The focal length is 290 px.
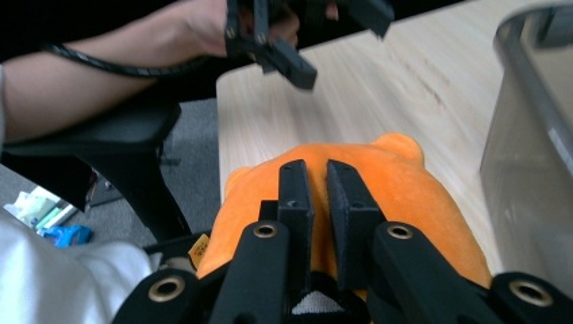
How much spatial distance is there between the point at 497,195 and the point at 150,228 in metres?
0.496

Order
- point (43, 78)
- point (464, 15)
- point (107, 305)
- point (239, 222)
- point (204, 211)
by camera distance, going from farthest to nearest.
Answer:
point (204, 211), point (464, 15), point (43, 78), point (107, 305), point (239, 222)

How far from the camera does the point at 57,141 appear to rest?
0.346m

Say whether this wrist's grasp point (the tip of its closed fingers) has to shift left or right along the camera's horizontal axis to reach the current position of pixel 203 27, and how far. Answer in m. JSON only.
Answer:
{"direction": "left", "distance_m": 0.092}

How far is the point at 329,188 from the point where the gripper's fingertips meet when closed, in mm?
15

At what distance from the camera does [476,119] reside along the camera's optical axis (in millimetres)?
305

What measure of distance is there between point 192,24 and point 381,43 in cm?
27.5

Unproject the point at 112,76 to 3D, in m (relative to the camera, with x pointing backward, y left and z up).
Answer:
(-0.327, 0.194, 0.096)

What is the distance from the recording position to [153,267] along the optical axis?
35.1 cm

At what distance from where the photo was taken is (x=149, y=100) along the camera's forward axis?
363 millimetres

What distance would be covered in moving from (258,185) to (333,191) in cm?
2.9

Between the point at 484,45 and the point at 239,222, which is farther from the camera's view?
the point at 484,45

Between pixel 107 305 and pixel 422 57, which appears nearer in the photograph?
pixel 107 305

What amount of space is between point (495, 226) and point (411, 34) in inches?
12.47

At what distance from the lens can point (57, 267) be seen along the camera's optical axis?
255 mm

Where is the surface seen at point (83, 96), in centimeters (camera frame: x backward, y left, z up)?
(-32.8, 22.9, 7.4)

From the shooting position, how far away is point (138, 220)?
46.03 inches

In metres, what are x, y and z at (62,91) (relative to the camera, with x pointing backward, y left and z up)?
(-0.322, 0.247, 0.078)

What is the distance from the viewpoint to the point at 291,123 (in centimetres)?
36.3

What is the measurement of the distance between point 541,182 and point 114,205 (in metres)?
1.403

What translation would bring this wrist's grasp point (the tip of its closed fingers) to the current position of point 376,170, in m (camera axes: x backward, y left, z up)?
(0.001, -0.025, 0.003)

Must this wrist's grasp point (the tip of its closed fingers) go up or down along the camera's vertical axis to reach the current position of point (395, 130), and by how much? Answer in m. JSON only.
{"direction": "up", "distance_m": 0.041}

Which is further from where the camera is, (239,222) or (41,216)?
(41,216)

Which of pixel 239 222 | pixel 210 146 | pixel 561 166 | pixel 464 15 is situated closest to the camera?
pixel 239 222

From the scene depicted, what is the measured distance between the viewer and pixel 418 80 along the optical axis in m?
0.364

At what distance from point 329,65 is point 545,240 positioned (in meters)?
0.333

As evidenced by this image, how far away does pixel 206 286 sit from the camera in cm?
6.0
